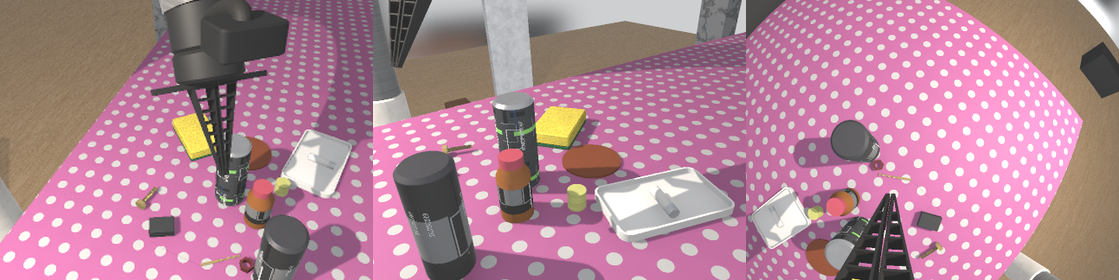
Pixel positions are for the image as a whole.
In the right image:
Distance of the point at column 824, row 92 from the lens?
The point at column 824, row 92 sits about 13.8 in away.
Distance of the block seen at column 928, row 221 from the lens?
The block seen at column 928, row 221 sits about 13.2 in away.
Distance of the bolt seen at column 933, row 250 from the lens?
The bolt seen at column 933, row 250 sits about 13.1 in away.
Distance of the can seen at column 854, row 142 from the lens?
The can seen at column 854, row 142 sits about 8.7 in away.
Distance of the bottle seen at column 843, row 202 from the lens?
The bottle seen at column 843, row 202 sits about 9.9 in away.
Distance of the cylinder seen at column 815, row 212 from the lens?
The cylinder seen at column 815, row 212 sits about 11.4 in away.
